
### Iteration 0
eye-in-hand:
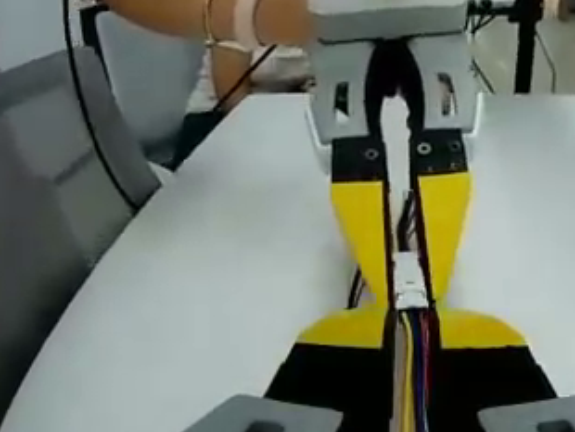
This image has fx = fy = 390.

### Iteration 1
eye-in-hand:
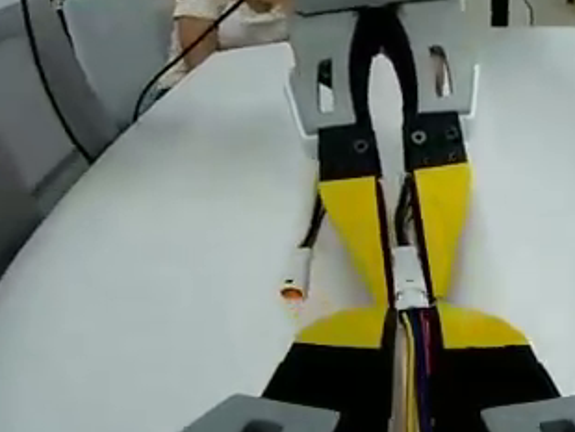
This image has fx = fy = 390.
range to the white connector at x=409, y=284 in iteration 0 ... 0.13m
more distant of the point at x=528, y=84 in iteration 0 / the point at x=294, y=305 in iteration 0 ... The point at x=528, y=84 in iteration 0

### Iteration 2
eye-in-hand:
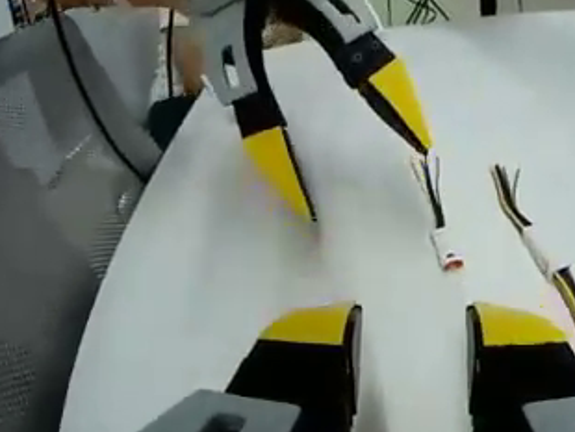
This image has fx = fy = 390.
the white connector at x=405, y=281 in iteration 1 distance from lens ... 0.13m
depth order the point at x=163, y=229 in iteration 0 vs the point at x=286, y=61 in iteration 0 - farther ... The point at x=286, y=61 in iteration 0
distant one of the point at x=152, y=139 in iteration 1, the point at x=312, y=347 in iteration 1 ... The point at x=152, y=139 in iteration 1
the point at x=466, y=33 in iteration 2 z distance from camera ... 0.44m
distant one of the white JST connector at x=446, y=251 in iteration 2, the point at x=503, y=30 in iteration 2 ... The point at x=503, y=30 in iteration 2
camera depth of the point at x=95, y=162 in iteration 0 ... 0.35m
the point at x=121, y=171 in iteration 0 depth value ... 0.37m
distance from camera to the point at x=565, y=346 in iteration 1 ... 0.11m
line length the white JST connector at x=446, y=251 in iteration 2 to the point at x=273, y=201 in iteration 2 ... 0.12m
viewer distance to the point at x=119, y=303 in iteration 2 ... 0.22m
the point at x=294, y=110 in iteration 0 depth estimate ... 0.54m
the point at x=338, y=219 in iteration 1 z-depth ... 0.14m
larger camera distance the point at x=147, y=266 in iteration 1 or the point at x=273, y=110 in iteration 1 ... The point at x=273, y=110 in iteration 1
